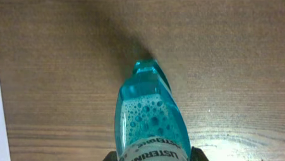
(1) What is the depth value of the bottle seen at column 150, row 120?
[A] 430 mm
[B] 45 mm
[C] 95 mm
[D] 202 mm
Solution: [C] 95 mm
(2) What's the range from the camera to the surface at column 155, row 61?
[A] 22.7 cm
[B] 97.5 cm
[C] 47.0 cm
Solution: [A] 22.7 cm
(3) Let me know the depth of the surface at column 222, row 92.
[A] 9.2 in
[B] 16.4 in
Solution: [A] 9.2 in
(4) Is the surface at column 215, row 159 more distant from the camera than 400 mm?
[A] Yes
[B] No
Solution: [B] No
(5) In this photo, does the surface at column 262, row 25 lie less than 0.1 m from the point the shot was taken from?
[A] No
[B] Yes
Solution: [A] No
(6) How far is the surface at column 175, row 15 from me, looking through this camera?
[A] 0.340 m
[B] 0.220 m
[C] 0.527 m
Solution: [B] 0.220 m
